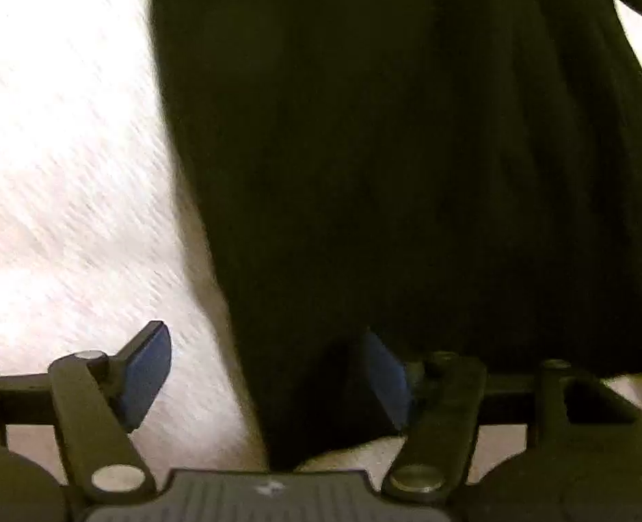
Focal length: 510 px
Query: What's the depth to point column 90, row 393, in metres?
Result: 0.086 metres
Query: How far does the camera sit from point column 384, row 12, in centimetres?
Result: 23.2 centimetres
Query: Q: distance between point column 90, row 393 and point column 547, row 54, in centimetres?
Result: 30.8 centimetres
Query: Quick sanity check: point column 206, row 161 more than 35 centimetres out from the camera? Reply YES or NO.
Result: NO
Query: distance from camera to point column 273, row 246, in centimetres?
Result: 19.5 centimetres
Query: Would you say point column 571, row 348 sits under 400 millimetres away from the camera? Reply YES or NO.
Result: YES
